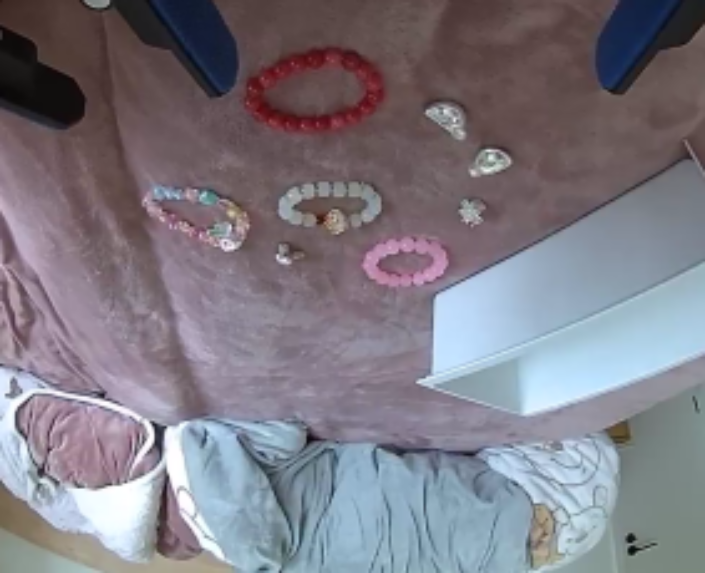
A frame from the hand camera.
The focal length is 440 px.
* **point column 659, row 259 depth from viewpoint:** 9.7 in
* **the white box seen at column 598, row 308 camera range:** 10.9 in
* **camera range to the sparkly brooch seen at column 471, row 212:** 12.2 in
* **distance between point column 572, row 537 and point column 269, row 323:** 38.1 in
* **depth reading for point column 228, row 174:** 11.0 in
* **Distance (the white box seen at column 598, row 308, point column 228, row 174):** 10.6 in
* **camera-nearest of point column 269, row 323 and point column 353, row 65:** point column 353, row 65
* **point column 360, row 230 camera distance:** 13.6 in
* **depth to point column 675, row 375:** 23.0 in
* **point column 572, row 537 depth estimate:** 35.2 in
